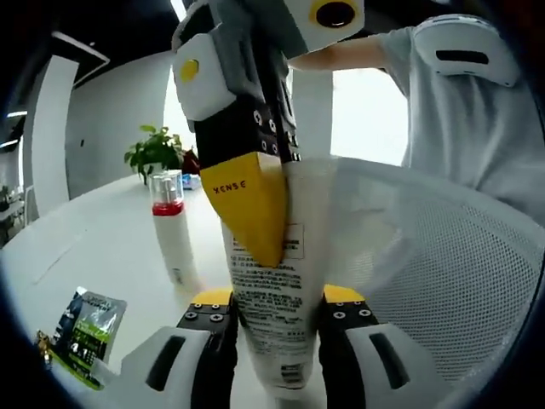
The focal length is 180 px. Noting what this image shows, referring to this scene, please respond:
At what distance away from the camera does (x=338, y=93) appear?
222.2 centimetres

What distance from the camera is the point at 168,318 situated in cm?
16.3

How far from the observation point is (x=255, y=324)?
0.082 meters

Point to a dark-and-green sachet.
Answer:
[85,326]

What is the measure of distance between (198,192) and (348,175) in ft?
2.043

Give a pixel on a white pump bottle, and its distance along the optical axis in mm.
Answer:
[173,234], 188 mm

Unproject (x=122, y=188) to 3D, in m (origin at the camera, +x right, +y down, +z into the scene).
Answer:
(-0.890, -0.090, 0.757)

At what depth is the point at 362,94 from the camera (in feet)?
7.336

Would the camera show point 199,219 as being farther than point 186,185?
No

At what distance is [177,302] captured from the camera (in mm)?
193

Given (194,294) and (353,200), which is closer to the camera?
(194,294)

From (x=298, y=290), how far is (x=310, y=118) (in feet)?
8.641

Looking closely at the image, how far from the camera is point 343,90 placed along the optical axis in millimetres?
2213

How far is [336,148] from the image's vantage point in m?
2.510

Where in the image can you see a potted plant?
(156, 155)

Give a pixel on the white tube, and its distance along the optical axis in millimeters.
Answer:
(277, 324), 78 millimeters

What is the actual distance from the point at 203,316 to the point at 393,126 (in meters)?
3.427

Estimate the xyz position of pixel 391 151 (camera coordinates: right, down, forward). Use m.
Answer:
(1.990, -0.919, 2.569)

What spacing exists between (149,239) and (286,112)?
0.405 m

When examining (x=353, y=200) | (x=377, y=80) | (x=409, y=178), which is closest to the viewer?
(x=409, y=178)

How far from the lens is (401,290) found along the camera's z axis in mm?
150
